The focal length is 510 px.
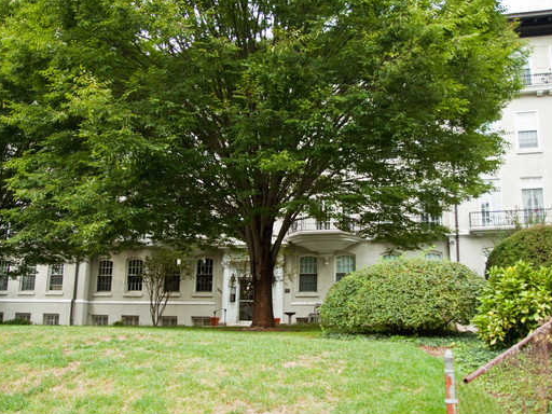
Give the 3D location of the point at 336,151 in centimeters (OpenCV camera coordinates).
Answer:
(141, -128, 1186)

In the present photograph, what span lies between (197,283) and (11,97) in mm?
13772

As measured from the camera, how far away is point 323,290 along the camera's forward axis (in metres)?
25.3

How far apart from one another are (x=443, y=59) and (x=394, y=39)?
117 centimetres

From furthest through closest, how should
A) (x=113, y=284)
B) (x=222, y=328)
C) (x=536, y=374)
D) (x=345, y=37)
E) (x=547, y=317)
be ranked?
(x=113, y=284)
(x=222, y=328)
(x=345, y=37)
(x=547, y=317)
(x=536, y=374)

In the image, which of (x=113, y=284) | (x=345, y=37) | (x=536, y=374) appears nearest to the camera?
(x=536, y=374)

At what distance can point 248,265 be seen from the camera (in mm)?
24241

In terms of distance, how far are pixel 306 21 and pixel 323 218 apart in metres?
5.24

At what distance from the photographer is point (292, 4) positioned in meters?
11.9

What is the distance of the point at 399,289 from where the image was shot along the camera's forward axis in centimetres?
1008

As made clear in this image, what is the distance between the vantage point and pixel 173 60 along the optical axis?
12020mm

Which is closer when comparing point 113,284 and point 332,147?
point 332,147

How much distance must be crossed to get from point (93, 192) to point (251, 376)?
662 cm

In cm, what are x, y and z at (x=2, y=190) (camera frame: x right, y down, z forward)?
(-978, -60, 1876)

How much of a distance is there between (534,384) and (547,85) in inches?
988

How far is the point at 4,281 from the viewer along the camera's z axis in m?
30.3

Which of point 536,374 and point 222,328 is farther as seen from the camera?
point 222,328

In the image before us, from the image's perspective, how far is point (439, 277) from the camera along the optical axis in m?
10.1

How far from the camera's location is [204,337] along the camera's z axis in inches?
365

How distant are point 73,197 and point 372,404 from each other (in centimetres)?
833

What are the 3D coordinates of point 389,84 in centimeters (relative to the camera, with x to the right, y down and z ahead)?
(247, -266, 1114)

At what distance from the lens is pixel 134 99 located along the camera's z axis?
1298 cm

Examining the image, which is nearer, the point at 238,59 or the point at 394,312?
the point at 394,312
